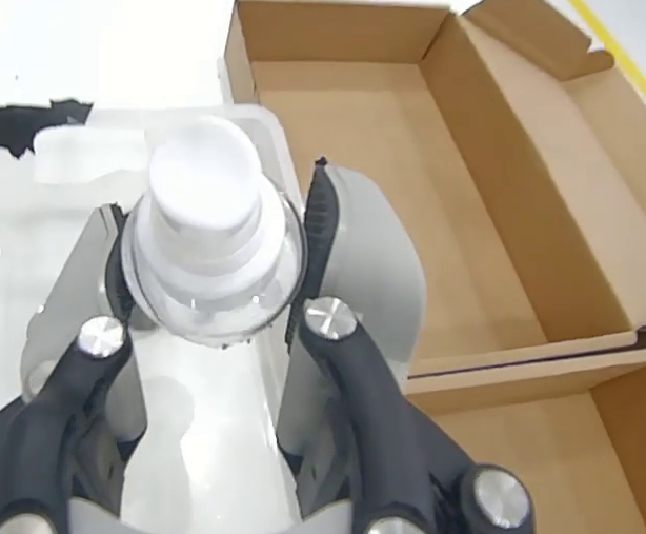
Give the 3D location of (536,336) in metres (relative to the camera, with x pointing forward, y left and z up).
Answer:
(0.405, -0.154, -0.050)

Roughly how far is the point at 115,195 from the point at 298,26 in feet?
0.748

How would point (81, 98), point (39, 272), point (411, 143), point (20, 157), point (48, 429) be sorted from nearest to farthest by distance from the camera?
point (48, 429), point (20, 157), point (39, 272), point (81, 98), point (411, 143)

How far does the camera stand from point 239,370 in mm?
329

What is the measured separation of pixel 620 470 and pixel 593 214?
178 millimetres

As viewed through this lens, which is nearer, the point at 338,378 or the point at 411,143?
the point at 338,378

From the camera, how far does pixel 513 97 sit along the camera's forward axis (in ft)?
1.410

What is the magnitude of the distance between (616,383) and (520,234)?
121mm

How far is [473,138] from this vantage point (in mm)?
453

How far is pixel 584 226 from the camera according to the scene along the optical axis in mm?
381

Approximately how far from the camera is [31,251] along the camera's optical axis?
31.5cm

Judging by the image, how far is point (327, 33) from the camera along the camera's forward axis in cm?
44.4

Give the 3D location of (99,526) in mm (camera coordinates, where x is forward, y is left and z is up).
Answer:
(61, 27, -32)

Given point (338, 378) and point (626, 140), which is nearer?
point (338, 378)

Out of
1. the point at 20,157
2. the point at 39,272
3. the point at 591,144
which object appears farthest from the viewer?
the point at 591,144

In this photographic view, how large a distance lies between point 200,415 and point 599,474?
0.269 m

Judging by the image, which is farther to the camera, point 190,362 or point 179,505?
point 190,362

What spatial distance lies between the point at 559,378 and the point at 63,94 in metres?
0.414

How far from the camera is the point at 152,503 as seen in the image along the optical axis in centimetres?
28.3

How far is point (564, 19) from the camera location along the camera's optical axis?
502mm

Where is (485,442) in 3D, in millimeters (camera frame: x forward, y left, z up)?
(357, -102, -112)

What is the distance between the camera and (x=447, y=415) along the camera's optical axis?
35.7cm

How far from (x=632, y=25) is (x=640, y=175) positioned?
1812mm
